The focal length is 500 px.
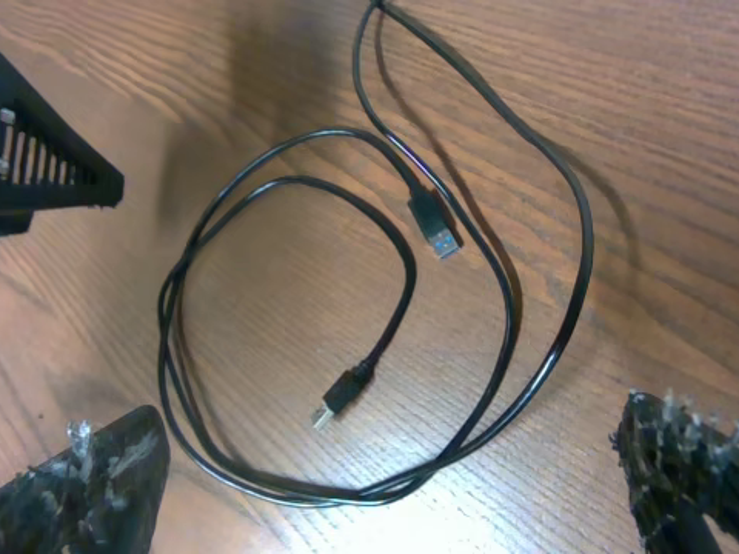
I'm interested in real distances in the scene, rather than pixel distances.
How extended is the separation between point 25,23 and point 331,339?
0.546 meters

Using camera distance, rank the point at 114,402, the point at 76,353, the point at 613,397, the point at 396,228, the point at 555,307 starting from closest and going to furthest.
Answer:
the point at 613,397
the point at 555,307
the point at 396,228
the point at 114,402
the point at 76,353

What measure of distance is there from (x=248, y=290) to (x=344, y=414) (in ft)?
0.343

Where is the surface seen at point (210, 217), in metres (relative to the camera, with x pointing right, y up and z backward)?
(-0.112, 0.042, -0.354)

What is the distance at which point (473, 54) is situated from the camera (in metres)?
0.296

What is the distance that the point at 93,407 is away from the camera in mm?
355

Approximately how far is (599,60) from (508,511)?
23.3cm

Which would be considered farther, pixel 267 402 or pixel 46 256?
pixel 46 256

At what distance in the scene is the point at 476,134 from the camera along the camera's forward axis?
11.10 inches

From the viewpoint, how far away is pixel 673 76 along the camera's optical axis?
9.60 inches

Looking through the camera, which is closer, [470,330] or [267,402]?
[470,330]

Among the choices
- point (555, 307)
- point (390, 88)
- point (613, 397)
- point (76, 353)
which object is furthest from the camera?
point (76, 353)

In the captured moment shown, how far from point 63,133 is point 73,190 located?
25 mm

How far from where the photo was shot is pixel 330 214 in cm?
31.1

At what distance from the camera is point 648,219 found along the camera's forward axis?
23.2 centimetres

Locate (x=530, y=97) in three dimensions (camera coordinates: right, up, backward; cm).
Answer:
(8.9, 9.9, -27.3)

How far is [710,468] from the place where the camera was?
0.070 meters

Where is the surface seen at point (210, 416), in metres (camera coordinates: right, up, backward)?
(-0.098, -0.086, -0.310)

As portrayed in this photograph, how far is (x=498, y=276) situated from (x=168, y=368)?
22.2 cm

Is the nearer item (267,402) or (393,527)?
(393,527)

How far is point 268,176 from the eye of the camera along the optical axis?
1.117ft

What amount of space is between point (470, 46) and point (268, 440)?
0.859 feet

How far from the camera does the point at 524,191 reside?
0.261 m
